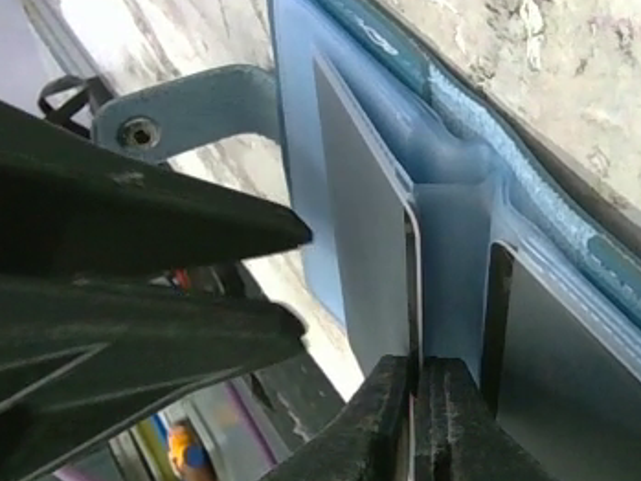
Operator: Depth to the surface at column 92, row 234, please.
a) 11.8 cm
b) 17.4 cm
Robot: b
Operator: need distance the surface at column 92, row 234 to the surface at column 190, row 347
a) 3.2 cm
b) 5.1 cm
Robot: a
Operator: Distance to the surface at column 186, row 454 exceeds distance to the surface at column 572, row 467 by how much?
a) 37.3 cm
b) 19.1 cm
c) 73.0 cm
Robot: c
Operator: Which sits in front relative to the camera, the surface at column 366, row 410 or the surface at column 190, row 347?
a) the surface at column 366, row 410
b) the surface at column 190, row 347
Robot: a
